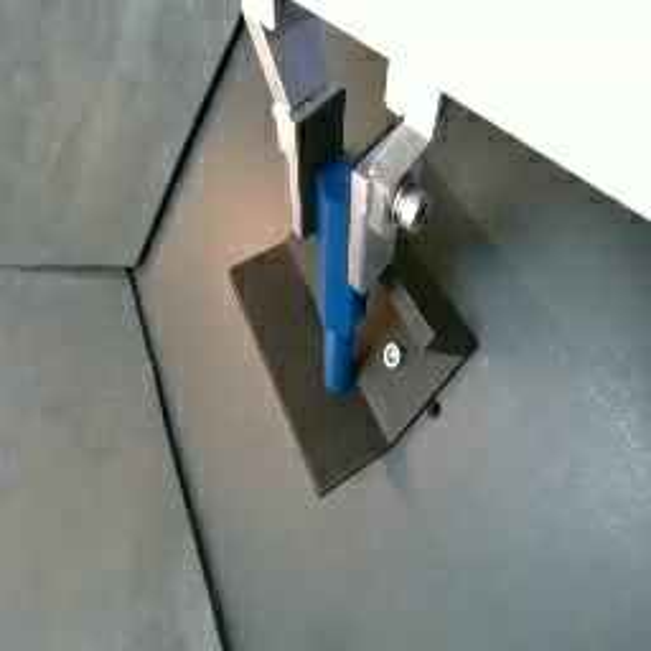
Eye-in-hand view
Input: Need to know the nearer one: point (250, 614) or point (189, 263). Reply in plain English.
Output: Point (250, 614) is in front.
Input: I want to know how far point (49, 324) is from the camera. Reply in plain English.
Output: I'd say 15.2 in.
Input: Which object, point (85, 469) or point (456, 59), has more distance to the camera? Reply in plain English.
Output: That would be point (85, 469).
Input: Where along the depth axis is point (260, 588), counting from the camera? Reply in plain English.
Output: It's roughly 10.4 in from the lens.
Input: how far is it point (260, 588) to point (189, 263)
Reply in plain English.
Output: ~8.1 in
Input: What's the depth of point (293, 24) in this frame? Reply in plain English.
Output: 4.7 in.
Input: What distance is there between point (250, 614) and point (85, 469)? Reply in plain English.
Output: I get 6.6 in.
